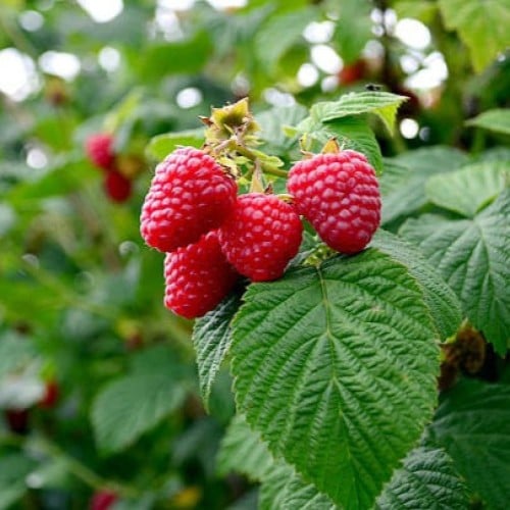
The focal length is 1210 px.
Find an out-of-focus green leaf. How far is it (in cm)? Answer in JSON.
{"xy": [173, 143], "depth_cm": 33.4}
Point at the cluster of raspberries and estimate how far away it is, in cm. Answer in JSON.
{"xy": [249, 222], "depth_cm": 27.3}
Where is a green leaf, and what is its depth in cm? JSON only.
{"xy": [213, 343], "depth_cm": 27.9}
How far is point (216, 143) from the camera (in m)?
0.287
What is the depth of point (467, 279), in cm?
30.1
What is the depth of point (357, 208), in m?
0.270
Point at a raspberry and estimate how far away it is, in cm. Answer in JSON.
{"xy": [186, 200], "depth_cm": 27.1}
